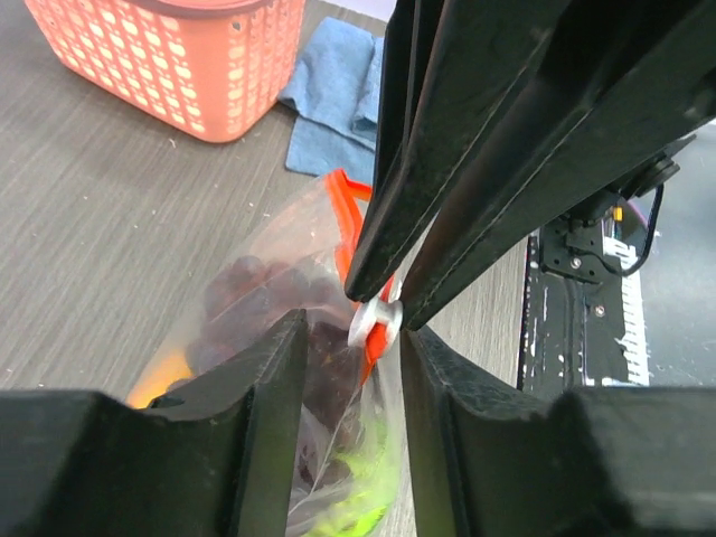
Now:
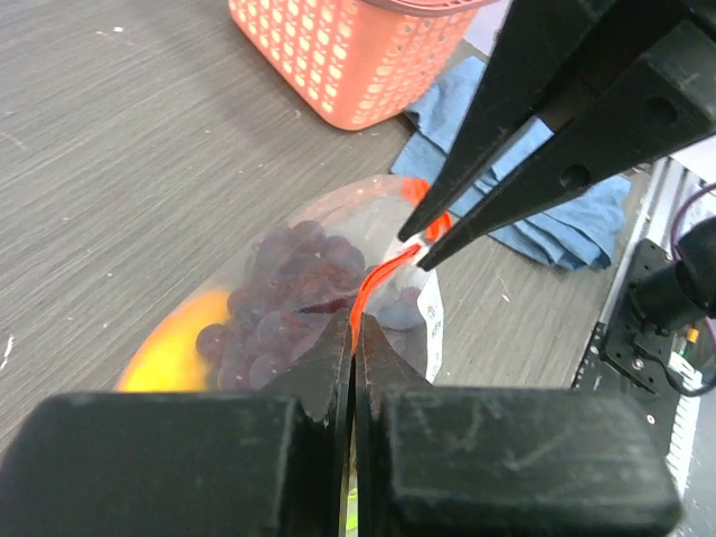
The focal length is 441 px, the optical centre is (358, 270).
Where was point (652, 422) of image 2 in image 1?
[603, 312]
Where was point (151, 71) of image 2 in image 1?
out of view
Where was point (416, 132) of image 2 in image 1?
[298, 117]
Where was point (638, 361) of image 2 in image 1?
[575, 260]
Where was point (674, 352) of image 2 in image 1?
[605, 237]
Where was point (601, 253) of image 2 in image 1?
hidden
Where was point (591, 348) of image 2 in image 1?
[530, 264]
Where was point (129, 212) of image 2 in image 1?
[36, 313]
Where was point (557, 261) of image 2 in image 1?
hidden
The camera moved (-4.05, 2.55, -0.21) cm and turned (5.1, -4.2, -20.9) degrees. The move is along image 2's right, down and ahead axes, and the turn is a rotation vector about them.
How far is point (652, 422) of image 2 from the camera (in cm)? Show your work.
In image 1: (603, 312)
Lens distortion: small
With the camera's turn undone = (603, 312) rotated by (-5.1, 4.2, 20.9) degrees = (611, 451)
Disparity in x = 611 − 652 = -41 px
Pixels from centre = 611 − 358 = 253 px
Depth = (focal length × move right − pixels from centre × move ahead) / disparity = (441 × (-4.05) − 253 × (-0.21)) / (-41) = (-1786.05 − (-53.13)) / (-41) = -1732.92 / (-41) = 42.3 cm
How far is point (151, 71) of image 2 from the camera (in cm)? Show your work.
In image 1: out of view, so can't triangulate
Depth by eye ≈ 45.2 cm
